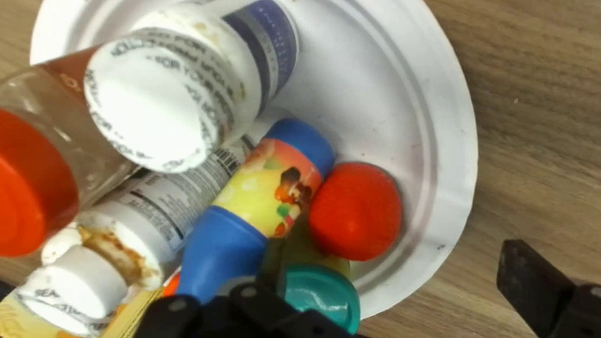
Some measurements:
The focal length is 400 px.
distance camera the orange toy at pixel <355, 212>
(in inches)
6.7

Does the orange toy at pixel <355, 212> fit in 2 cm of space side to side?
no

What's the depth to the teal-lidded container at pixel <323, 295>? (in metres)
0.173

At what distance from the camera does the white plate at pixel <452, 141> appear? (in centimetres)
16.2

